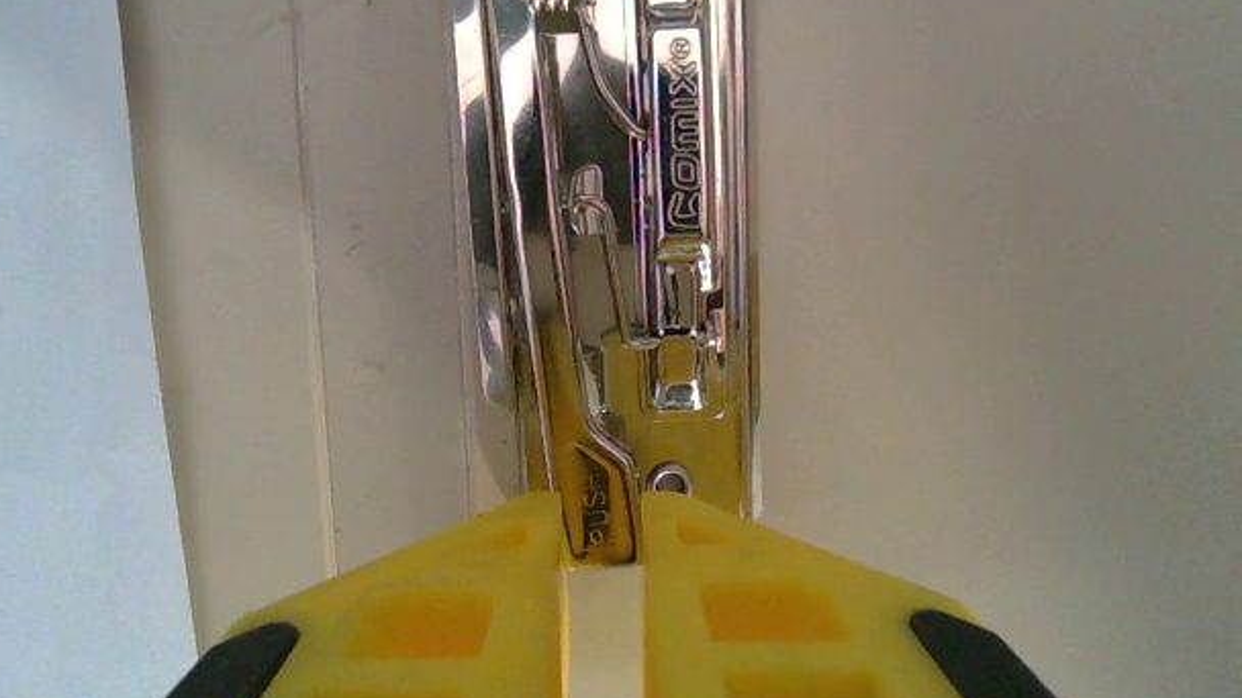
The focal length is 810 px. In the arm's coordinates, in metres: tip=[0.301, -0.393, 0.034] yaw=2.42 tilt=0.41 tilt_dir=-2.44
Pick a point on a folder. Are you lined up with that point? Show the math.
Folder: at (957, 156)
Going straight down, the gripper lands at: (601, 528)
Error right in the image ≈ 0.048 m
Error up in the image ≈ 0.044 m
Image right, in the arm's axes = (cos(yaw), sin(yaw)) = (cos(2.42), sin(2.42)) = (-0.751, 0.661)
Image up, in the arm's axes = (-sin(yaw), cos(yaw)) = (-0.661, -0.751)
Move = error right × image right + error up × image up = 0.048 × (-0.751, 0.661) + 0.044 × (-0.661, -0.751) = (-0.065, -0.001) m
New position = tip + move = (0.301, -0.393) + (-0.065, -0.001) = (0.236, -0.394) m
Length of the move = √((-0.065)² + (-0.001)²) = 0.065 m
Lined up (within 0.02 m)? 0.065 ≥ 0.02, so no
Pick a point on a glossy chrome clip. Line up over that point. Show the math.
Glossy chrome clip: at (640, 156)
Going straight down, the gripper lands at: (601, 528)
Error right in the image ≈ 0.005 m
Error up in the image ≈ 0.044 m
Image right, in the arm's axes = (cos(yaw), sin(yaw)) = (cos(2.42), sin(2.42)) = (-0.751, 0.661)
Image up, in the arm's axes = (-sin(yaw), cos(yaw)) = (-0.661, -0.751)
Move = error right × image right + error up × image up = 0.005 × (-0.751, 0.661) + 0.044 × (-0.661, -0.751) = (-0.033, -0.030) m
New position = tip + move = (0.301, -0.393) + (-0.033, -0.030) = (0.268, -0.423) m
Length of the move = √((-0.033)² + (-0.030)²) = 0.045 m
Lined up already (within 0.02 m)? 0.045 ≥ 0.02, so no
